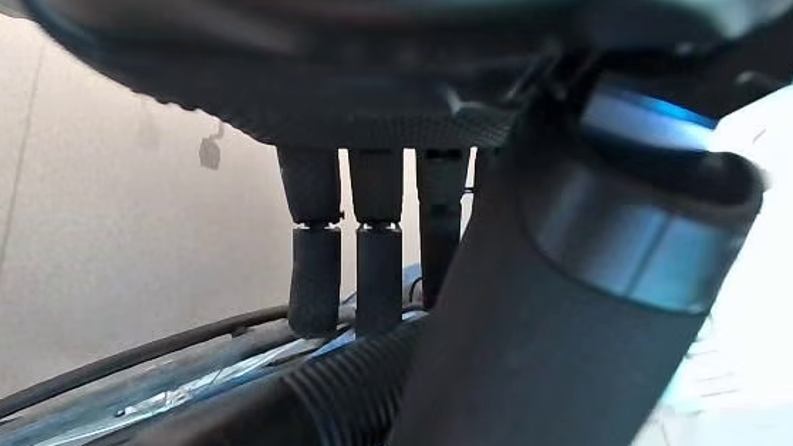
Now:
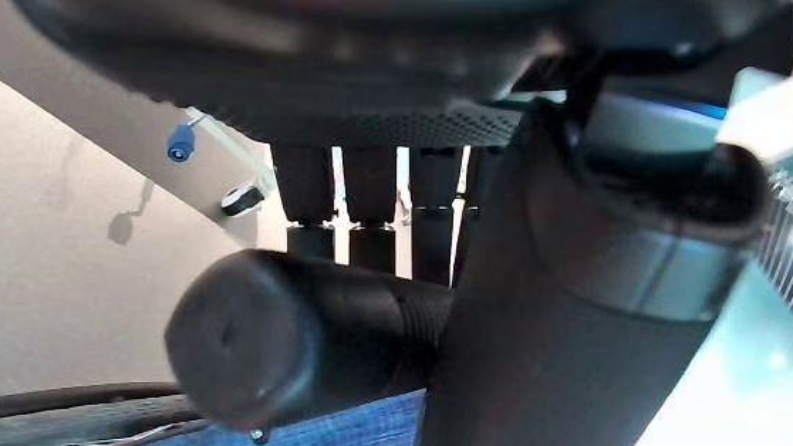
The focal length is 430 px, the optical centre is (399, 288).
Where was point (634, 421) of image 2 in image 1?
on the gripper
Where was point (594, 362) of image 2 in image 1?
on the gripper
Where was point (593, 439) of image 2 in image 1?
on the gripper
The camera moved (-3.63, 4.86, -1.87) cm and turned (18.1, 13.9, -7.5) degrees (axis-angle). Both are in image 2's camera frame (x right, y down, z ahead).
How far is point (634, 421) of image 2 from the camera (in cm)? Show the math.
In image 1: it moves with the camera, so can't triangulate
Depth ≈ 6.7 cm
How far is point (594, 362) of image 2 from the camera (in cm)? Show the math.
In image 1: it moves with the camera, so can't triangulate
Depth ≈ 6.0 cm
